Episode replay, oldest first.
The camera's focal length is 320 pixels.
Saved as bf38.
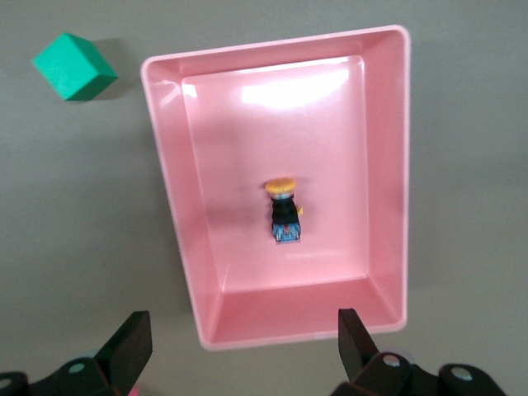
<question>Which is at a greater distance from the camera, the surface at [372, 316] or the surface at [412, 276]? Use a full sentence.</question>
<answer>Of the surface at [372, 316] and the surface at [412, 276], the more distant from the viewpoint is the surface at [412, 276].</answer>
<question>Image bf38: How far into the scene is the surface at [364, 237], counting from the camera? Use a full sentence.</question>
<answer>The z-distance from the camera to the surface at [364, 237] is 43.6 cm.</answer>
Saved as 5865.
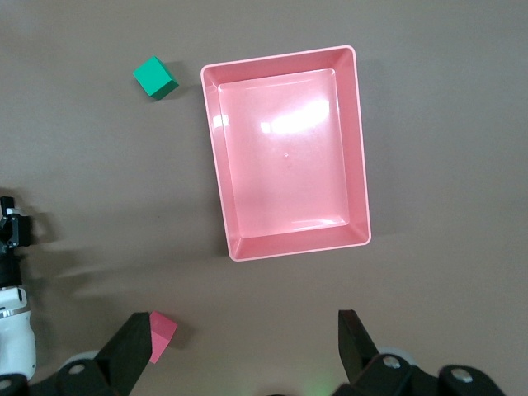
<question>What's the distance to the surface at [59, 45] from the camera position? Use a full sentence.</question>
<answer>Measured from the camera, the surface at [59, 45] is 57.9 cm away.</answer>
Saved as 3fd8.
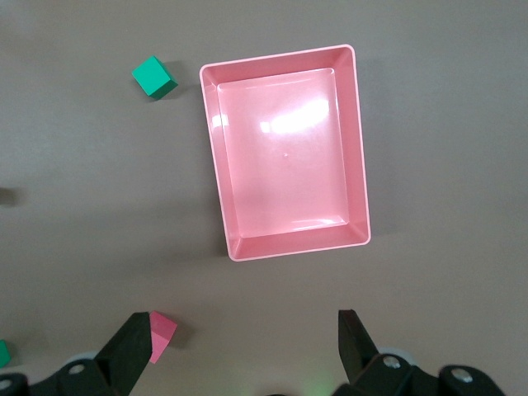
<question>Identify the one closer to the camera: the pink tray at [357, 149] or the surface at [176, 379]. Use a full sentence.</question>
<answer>Between the pink tray at [357, 149] and the surface at [176, 379], the one that comes first in depth is the pink tray at [357, 149].</answer>
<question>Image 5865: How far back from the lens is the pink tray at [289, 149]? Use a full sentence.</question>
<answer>Seen from the camera, the pink tray at [289, 149] lies at a depth of 60.4 cm.</answer>
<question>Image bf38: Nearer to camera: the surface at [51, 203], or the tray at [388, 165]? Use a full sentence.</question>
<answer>Between the surface at [51, 203] and the tray at [388, 165], the one that comes first in depth is the tray at [388, 165].</answer>
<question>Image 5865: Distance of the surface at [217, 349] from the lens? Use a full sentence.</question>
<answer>From where the picture was taken, the surface at [217, 349] is about 67.8 cm away.</answer>
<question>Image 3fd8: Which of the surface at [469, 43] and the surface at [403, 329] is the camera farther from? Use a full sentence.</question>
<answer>Ranking the surface at [469, 43] and the surface at [403, 329] by depth, the farther comes out as the surface at [403, 329].</answer>
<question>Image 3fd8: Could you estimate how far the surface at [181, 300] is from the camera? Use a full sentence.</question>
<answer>In camera coordinates, the surface at [181, 300] has a depth of 65.9 cm.</answer>
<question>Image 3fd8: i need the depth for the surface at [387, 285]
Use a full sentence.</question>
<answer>Along the camera's viewing axis, the surface at [387, 285] is 64.8 cm out.</answer>
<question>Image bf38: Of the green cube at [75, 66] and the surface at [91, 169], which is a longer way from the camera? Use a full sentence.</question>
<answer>From the camera's viewpoint, the farther of the green cube at [75, 66] and the surface at [91, 169] is the surface at [91, 169].</answer>
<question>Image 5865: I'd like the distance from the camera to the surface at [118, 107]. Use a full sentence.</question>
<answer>The distance from the camera to the surface at [118, 107] comes out to 59.6 cm.</answer>
